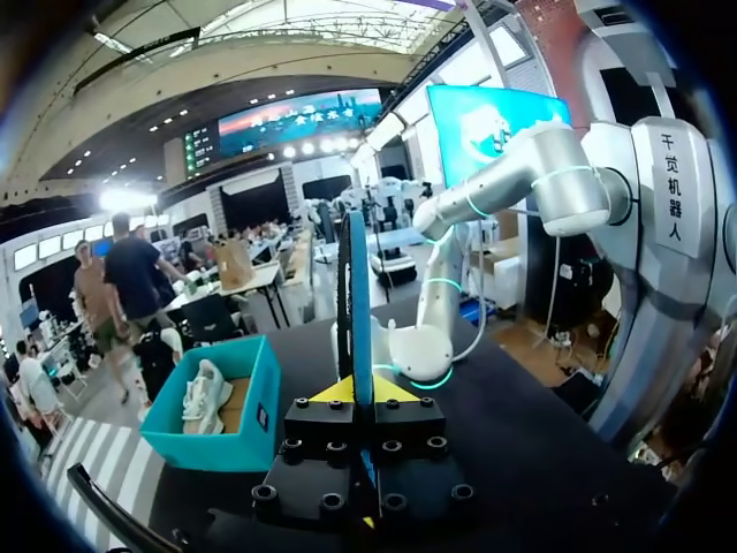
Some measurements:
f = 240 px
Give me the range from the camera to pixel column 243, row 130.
The depth is 4.66 m.
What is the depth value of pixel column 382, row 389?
The depth is 0.10 m.
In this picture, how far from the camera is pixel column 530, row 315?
1.81 m from the camera.
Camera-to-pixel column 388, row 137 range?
5.02 m from the camera.
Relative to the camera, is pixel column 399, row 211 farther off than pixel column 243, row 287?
yes
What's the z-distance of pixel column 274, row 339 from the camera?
Approximately 0.90 m.
